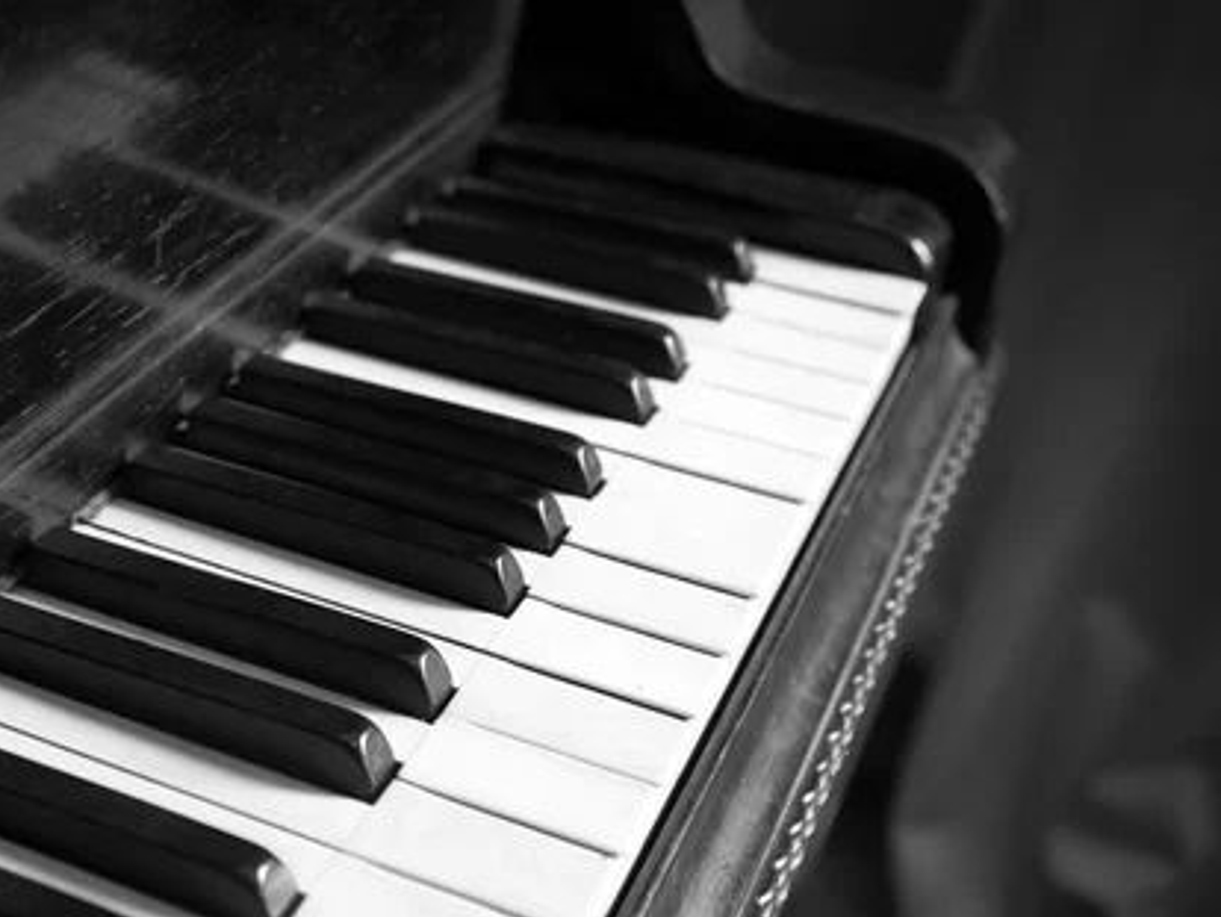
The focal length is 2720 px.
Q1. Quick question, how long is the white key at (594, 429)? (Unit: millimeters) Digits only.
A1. 126

